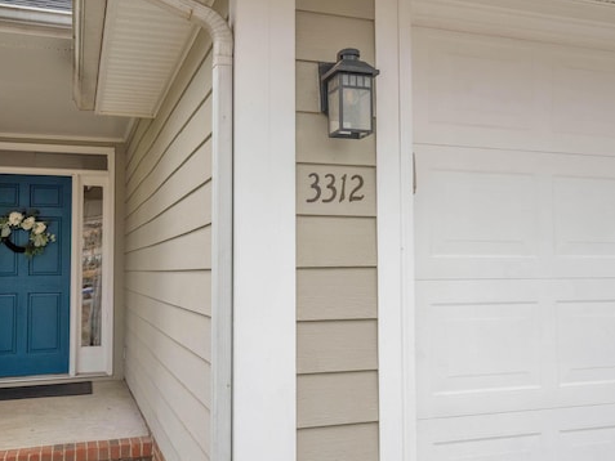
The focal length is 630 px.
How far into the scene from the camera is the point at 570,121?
94.1 inches

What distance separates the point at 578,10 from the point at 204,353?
6.03 ft

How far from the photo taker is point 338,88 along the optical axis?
1.83 metres

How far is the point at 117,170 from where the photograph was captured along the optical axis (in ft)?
18.7

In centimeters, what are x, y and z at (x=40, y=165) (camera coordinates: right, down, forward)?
(-230, -57, 560)

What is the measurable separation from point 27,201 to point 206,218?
3.96 metres

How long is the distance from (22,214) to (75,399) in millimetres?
1742

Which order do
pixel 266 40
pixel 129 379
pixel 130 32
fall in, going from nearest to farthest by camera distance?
pixel 266 40 → pixel 130 32 → pixel 129 379

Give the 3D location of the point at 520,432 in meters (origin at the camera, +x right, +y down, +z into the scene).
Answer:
(0.77, 0.73, 2.24)

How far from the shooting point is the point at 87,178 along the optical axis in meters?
5.69

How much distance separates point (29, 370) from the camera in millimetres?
5500

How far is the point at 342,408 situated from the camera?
191 cm

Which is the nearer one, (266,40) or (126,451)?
(266,40)

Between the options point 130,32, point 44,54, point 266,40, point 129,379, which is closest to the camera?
point 266,40

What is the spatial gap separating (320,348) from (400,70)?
0.92m

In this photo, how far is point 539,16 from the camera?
88.3 inches

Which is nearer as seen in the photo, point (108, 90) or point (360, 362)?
point (360, 362)

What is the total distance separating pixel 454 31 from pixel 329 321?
1.14 metres

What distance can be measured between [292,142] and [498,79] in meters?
0.91

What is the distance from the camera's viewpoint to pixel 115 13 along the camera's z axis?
2484 millimetres

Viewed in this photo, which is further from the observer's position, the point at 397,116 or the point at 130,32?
the point at 130,32

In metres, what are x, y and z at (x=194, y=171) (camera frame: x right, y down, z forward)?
(-0.44, -0.23, 2.49)

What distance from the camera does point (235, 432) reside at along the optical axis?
181 centimetres
